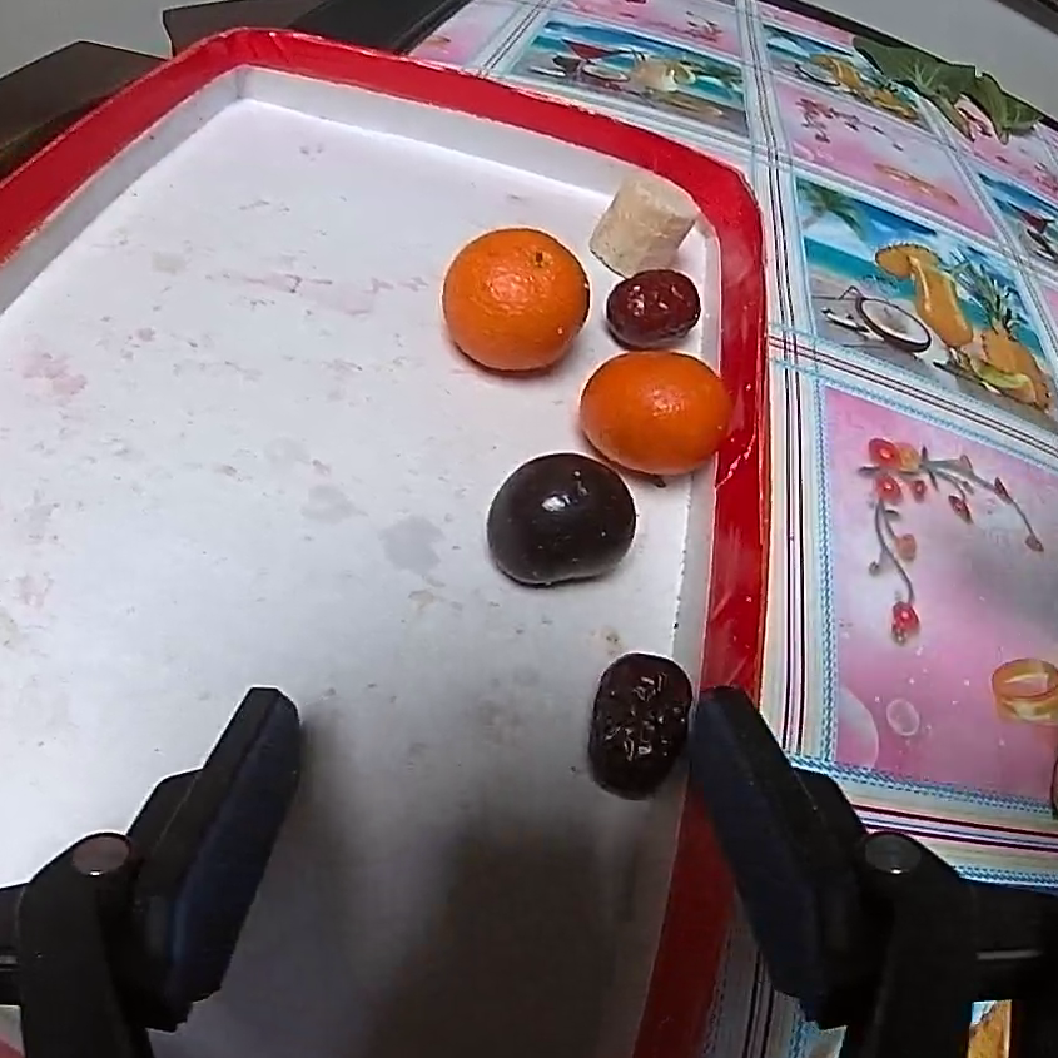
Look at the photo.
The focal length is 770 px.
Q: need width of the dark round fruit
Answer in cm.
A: About 3.0 cm
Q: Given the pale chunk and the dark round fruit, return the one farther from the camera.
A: The pale chunk
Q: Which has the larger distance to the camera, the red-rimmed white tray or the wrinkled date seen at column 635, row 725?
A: The red-rimmed white tray
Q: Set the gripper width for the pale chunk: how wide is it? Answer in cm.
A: About 2.6 cm
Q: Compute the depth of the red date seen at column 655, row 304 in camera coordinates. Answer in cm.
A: About 20.5 cm
